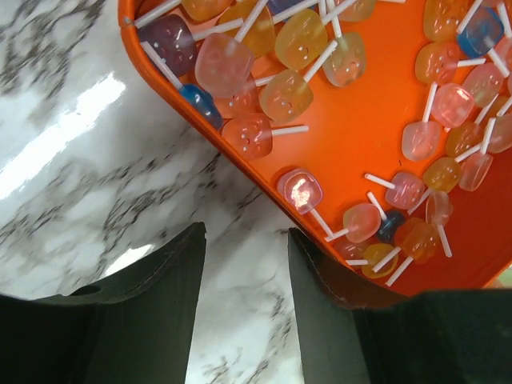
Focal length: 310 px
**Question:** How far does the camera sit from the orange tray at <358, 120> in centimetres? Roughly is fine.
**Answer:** about 15 centimeters

